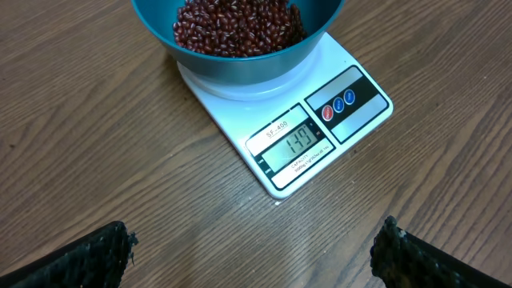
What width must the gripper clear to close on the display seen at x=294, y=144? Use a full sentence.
For the display seen at x=294, y=144, the width is 0.8 inches.
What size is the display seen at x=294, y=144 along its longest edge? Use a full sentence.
The object referred to as the display seen at x=294, y=144 is roughly 2.0 inches long.
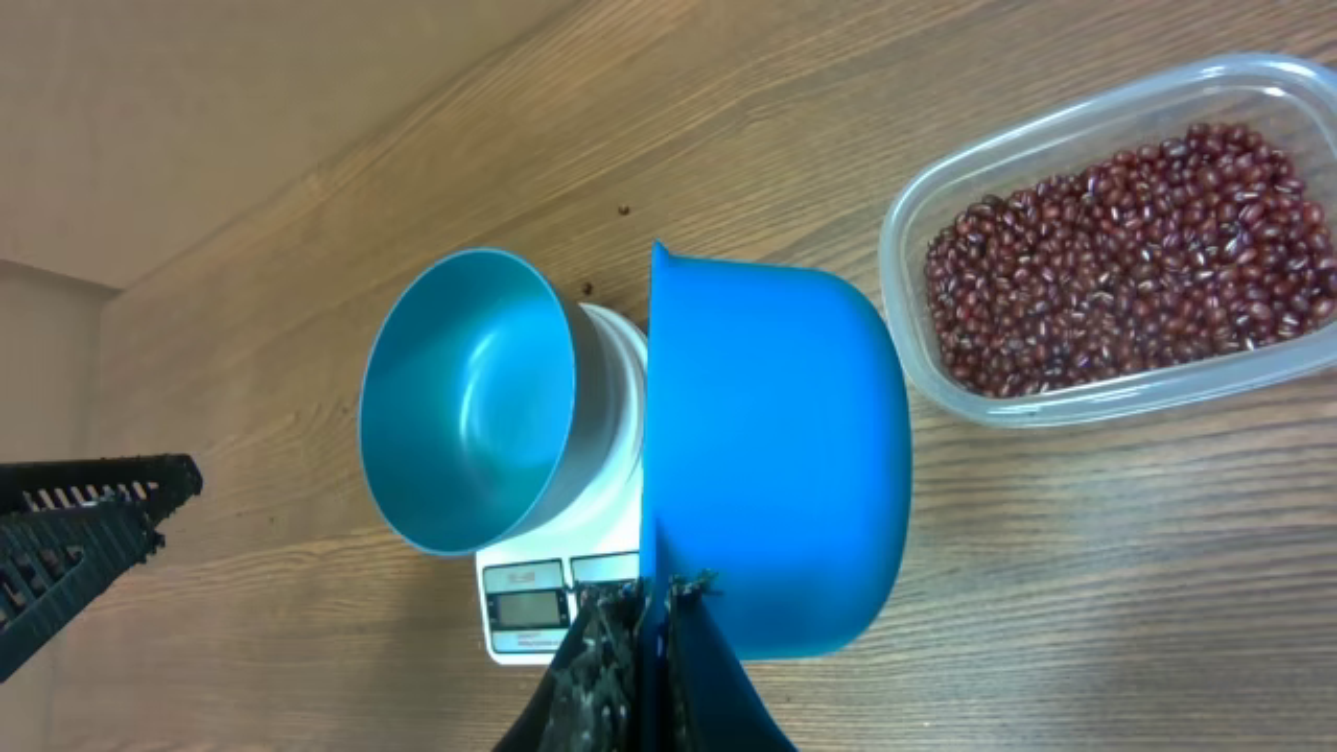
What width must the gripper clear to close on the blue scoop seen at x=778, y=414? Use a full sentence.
For the blue scoop seen at x=778, y=414, the width is 1.6 inches.
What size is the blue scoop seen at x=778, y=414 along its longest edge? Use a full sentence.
The object referred to as the blue scoop seen at x=778, y=414 is roughly 2.6 inches long.
